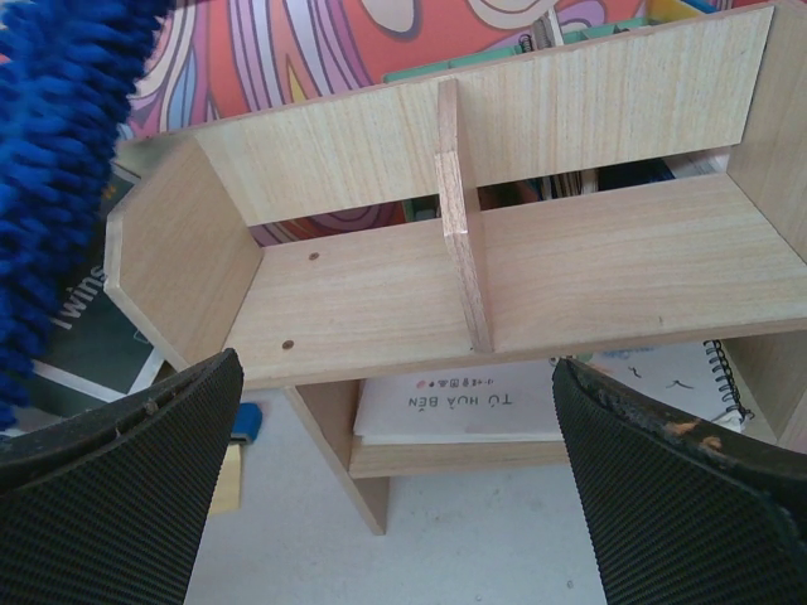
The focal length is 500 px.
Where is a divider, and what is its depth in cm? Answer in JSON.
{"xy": [463, 230], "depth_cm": 23.3}
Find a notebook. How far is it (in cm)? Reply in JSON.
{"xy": [486, 403], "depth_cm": 39.6}
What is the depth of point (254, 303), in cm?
37.5
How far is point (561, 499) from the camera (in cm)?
46.7
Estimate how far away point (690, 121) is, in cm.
32.6
